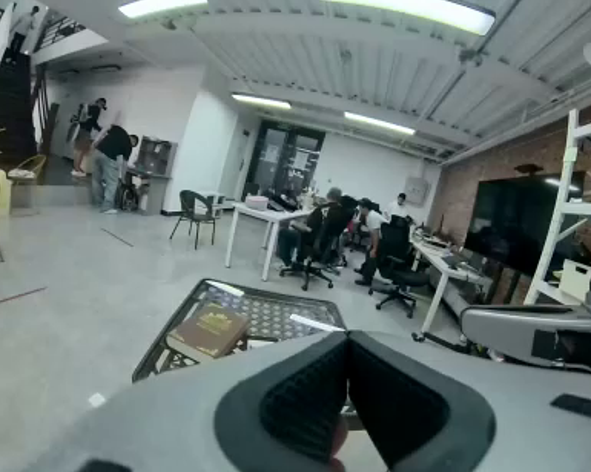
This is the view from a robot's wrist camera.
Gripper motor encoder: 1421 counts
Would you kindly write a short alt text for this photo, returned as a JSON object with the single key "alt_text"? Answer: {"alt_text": "Wide-angle view from a gripper in a busy workshop-style office, with people around desks in the background."}
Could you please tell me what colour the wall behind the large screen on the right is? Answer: The wall behind the large screen is reddish-brown brick.
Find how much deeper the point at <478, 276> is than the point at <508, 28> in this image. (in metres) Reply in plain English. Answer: 0.92m more distance.
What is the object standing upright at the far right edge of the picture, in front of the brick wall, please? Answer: A white ladder-like frame
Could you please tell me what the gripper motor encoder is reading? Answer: 1421 counts
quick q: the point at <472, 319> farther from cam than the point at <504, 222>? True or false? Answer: False
